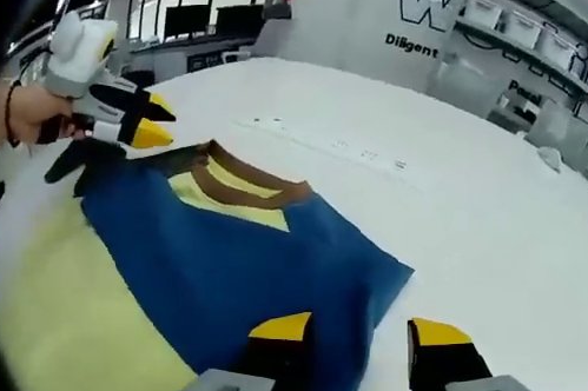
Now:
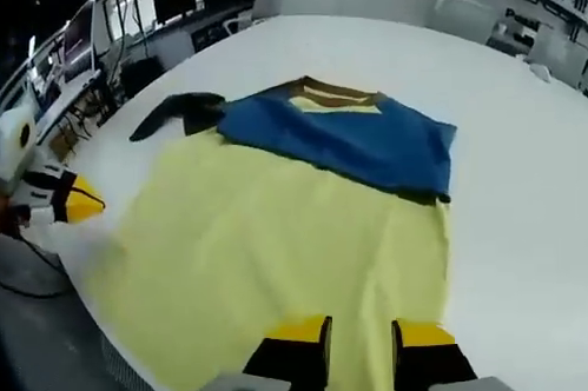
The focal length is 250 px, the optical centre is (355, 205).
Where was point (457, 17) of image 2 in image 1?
[459, 85]
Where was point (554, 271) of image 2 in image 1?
out of view
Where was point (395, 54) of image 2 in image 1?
[370, 120]
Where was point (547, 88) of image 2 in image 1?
[556, 179]
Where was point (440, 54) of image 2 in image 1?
[431, 126]
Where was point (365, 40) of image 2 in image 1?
[340, 96]
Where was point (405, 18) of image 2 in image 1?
[406, 81]
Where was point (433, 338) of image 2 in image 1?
on the gripper
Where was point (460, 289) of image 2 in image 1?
out of view
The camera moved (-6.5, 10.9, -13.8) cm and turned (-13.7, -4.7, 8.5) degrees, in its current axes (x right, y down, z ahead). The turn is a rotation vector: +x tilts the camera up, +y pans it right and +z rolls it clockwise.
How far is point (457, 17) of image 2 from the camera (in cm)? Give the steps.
Match in image 1: (459, 85)
Lens distortion: too large to triangulate
Estimated depth: about 130.7 cm
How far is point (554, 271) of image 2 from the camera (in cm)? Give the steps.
Match in image 1: out of view, so can't triangulate
Estimated depth: about 19.5 cm
